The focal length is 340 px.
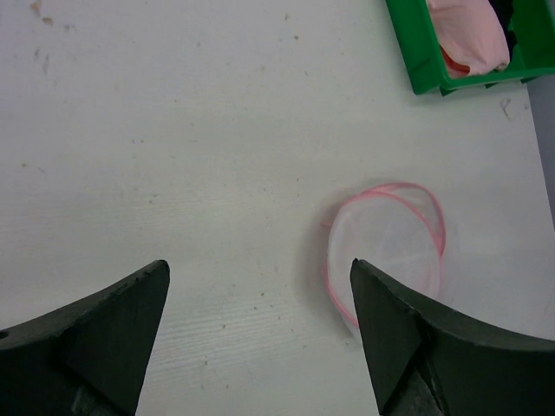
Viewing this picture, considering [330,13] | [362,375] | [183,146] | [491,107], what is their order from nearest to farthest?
[183,146], [362,375], [330,13], [491,107]

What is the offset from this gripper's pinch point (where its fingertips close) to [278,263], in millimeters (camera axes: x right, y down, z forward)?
(4, 33, 216)

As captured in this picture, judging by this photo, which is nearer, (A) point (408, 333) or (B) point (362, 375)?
(A) point (408, 333)

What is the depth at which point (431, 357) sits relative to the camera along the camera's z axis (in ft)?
0.25

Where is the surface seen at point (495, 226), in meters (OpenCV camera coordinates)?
(0.351, 0.026, 0.554)

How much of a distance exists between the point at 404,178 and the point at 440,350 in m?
0.43

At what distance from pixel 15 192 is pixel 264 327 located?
0.25 metres

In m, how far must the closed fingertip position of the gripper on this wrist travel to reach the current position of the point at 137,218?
0.20

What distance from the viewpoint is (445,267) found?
48.4cm

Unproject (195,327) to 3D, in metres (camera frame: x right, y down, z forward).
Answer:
(-0.082, 0.109, 0.316)

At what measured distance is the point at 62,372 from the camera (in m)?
0.07

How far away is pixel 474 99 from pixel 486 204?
0.18 meters

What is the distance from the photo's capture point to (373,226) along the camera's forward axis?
0.39 metres

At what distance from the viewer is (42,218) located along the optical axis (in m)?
0.27

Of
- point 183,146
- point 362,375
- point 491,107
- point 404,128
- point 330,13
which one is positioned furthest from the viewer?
point 491,107

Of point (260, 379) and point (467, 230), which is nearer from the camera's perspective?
point (260, 379)

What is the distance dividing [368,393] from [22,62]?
480 mm

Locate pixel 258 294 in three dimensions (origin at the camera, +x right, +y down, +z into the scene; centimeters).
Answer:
(-2.5, 8.6, 34.9)

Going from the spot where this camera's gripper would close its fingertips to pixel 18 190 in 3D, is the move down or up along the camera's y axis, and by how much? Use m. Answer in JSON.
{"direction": "up", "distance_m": 0.041}

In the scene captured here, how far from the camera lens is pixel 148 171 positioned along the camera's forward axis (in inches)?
12.48

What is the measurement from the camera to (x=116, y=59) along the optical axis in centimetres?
31.8

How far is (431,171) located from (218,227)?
0.34 m

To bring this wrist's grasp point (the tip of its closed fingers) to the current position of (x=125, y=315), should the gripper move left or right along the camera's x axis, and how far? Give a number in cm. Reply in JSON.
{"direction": "left", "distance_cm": 4.1}

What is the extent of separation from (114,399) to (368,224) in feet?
1.07

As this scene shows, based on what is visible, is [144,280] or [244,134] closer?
[144,280]

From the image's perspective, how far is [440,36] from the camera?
49.7 cm

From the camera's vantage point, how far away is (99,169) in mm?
298
